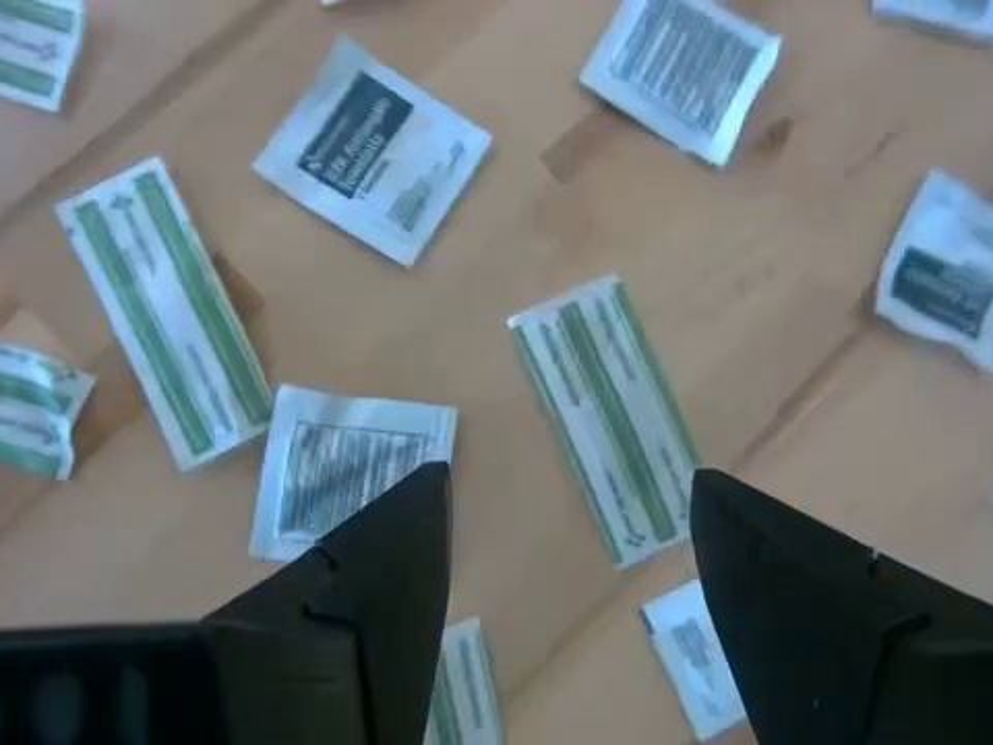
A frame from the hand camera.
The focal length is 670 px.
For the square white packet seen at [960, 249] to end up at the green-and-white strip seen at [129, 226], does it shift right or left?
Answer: left
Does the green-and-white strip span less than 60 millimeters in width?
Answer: yep
